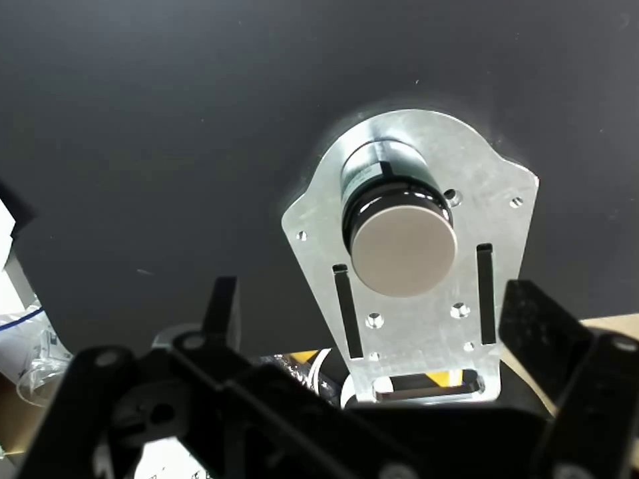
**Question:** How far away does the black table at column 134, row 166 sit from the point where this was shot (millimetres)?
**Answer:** Maybe 388 mm.

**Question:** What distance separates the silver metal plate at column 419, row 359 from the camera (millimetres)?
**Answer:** The silver metal plate at column 419, row 359 sits about 441 mm away.

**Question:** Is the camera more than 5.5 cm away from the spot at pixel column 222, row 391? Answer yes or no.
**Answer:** Yes.

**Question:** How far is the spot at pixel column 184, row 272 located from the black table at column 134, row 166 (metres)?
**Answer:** Looks like 0.103 m.

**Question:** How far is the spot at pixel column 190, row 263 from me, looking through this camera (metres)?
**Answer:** Somewhere near 0.427 m.

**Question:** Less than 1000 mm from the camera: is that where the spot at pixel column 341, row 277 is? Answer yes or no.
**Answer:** Yes.

